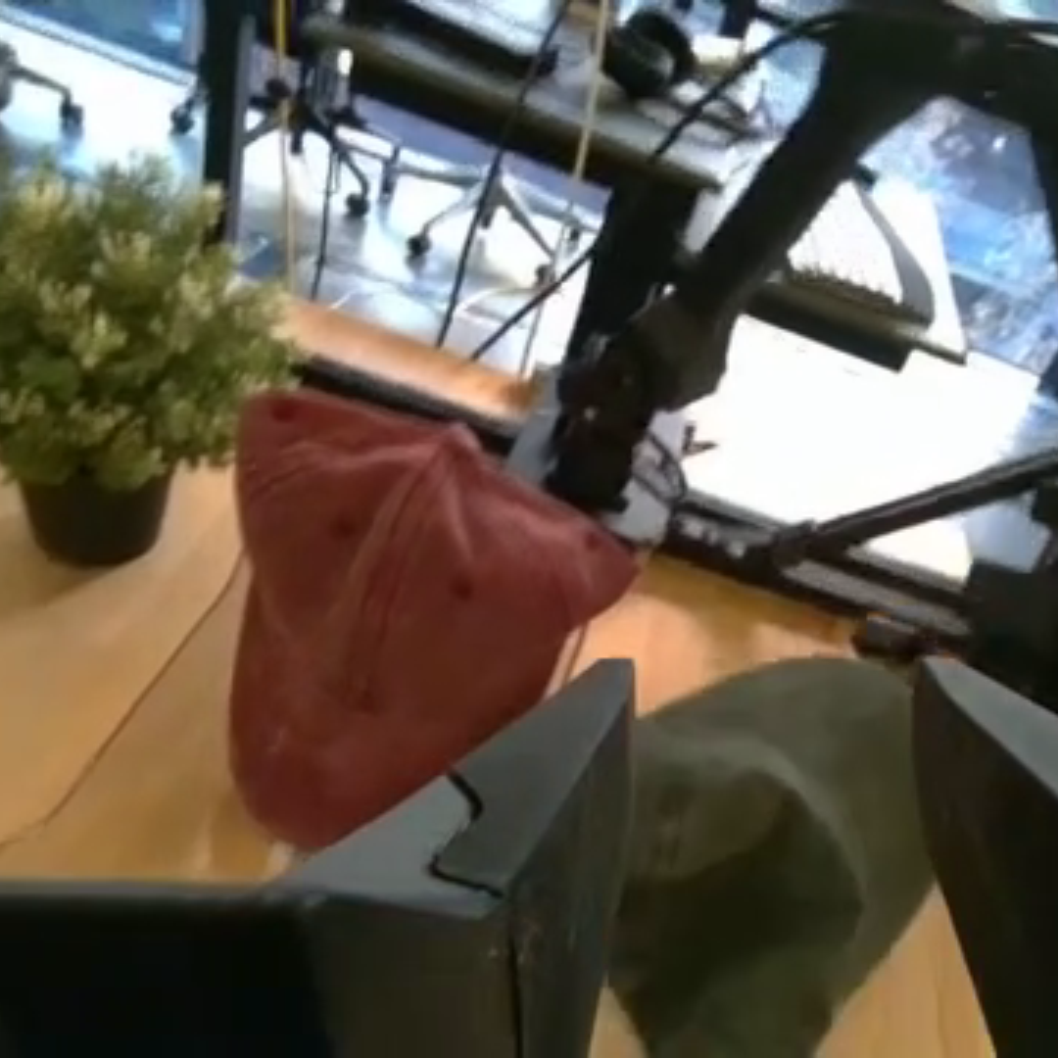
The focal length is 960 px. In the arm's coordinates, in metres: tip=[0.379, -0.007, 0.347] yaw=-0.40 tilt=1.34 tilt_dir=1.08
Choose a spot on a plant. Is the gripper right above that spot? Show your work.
Plant: at (69, 310)
Going straight down, the gripper lands: below the picture
Offset right in the picture: about -0.228 m
Offset up in the picture: about 0.310 m
Picture right, in the arm's axes = (cos(yaw), sin(yaw)) = (cos(-0.40), sin(-0.40)) = (0.921, -0.389)
Picture up, in the arm's axes = (-sin(yaw), cos(yaw)) = (0.389, 0.921)
Move = offset right * picture right + offset up * picture up = -0.228 * (0.921, -0.389) + 0.310 * (0.389, 0.921) = (-0.089, 0.374) m
Target = tip + move = (0.379, -0.007) + (-0.089, 0.374) = (0.290, 0.367) m
Distance to move = sqrt((-0.089)^2 + 0.374^2) = 0.384 m
Lined up (within 0.02 m)? 0.384 >= 0.02, so no
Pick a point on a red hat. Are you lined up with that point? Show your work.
Red hat: at (377, 603)
Going straight down, the gripper lands: below the picture
Offset right in the picture: about -0.064 m
Offset up in the picture: about 0.229 m
Picture right, in the arm's axes = (cos(yaw), sin(yaw)) = (cos(-0.40), sin(-0.40)) = (0.921, -0.389)
Picture up, in the arm's axes = (-sin(yaw), cos(yaw)) = (0.389, 0.921)
Move = offset right * picture right + offset up * picture up = -0.064 * (0.921, -0.389) + 0.229 * (0.389, 0.921) = (0.030, 0.236) m
Target = tip + move = (0.379, -0.007) + (0.030, 0.236) = (0.409, 0.229) m
Distance to move = sqrt(0.030^2 + 0.236^2) = 0.238 m
Lined up (within 0.02 m)? 0.238 >= 0.02, so no
